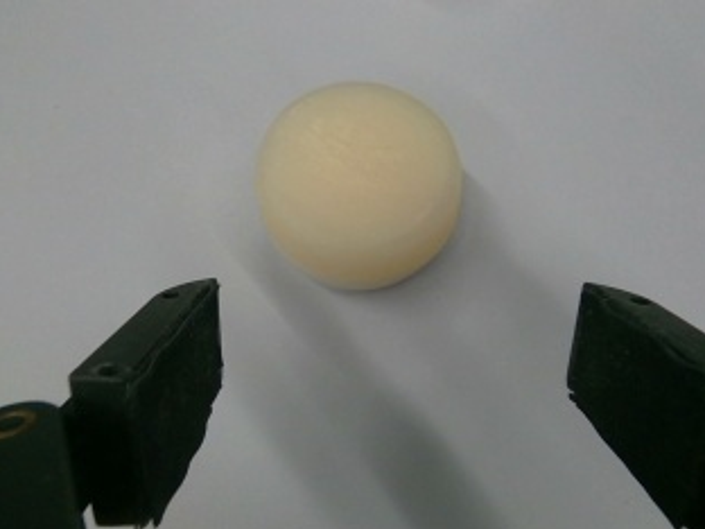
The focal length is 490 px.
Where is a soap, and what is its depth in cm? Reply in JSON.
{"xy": [360, 184], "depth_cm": 14.9}
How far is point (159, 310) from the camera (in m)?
0.082
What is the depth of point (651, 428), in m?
0.075
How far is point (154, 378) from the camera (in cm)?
6.9
